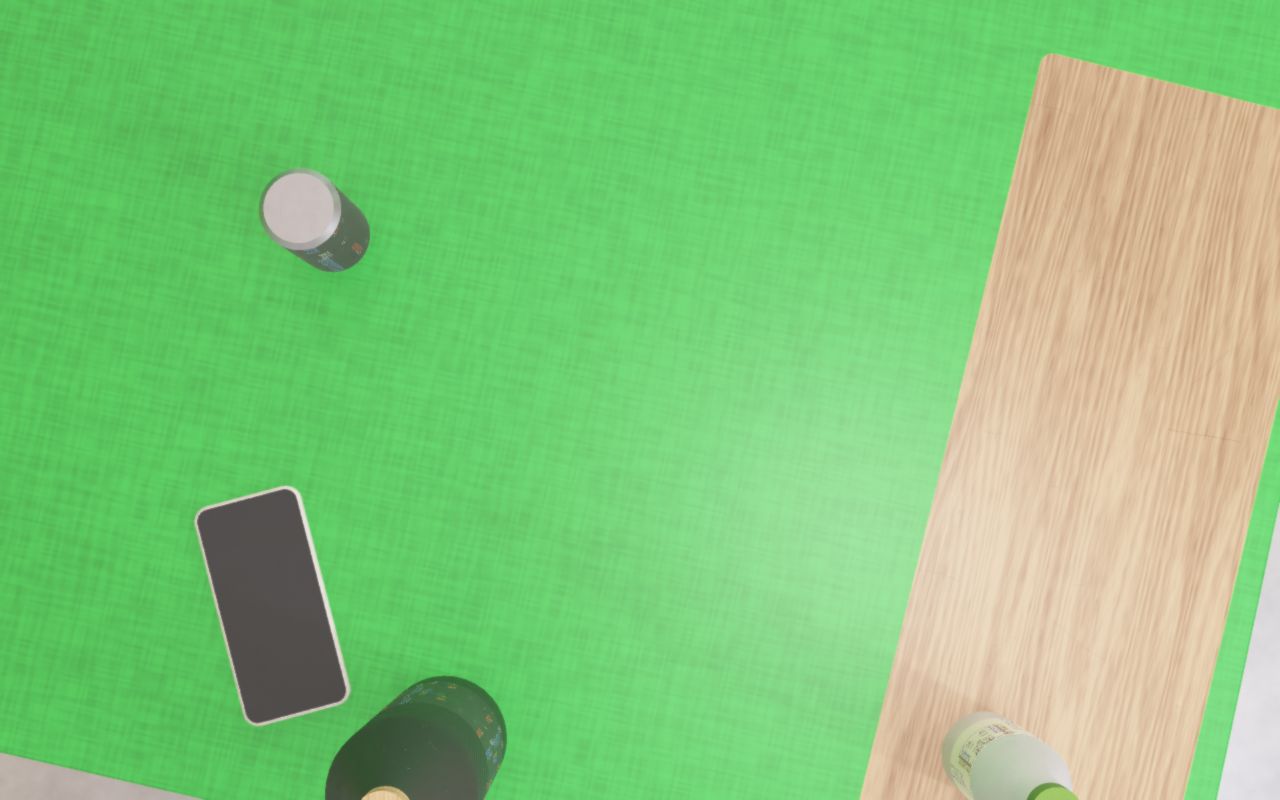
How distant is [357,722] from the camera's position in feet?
4.261

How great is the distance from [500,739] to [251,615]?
0.201 metres

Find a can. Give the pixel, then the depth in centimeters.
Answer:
(314, 220), 118.0 centimeters

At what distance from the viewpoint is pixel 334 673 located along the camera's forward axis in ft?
4.240

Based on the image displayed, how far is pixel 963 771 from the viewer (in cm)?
120.5

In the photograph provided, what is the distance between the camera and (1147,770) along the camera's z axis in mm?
1295

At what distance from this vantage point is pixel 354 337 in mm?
1311

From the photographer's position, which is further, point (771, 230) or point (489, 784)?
point (771, 230)

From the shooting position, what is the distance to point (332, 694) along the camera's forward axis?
129.2 cm

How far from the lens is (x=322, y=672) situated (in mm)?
1292

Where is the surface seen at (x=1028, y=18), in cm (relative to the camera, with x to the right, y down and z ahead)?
(27.8, -27.3, 132.0)

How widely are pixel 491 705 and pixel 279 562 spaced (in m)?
0.180

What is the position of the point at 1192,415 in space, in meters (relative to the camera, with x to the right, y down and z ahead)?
(0.391, 0.011, 1.306)

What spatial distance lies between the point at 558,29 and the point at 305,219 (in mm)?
257

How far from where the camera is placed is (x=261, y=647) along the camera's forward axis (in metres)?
1.293

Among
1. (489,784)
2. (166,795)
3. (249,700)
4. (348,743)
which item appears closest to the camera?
(348,743)

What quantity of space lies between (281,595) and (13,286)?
292 millimetres
